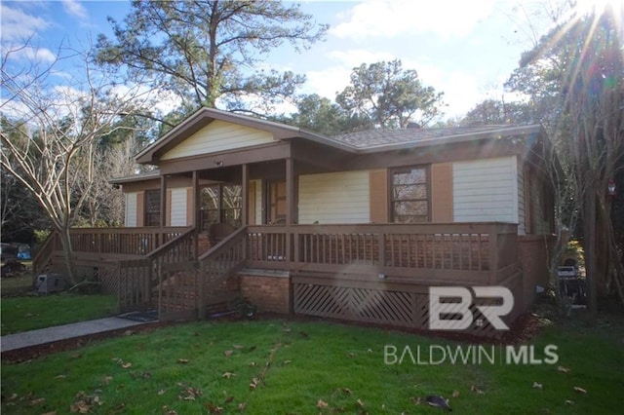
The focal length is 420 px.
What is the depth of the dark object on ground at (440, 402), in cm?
412.9
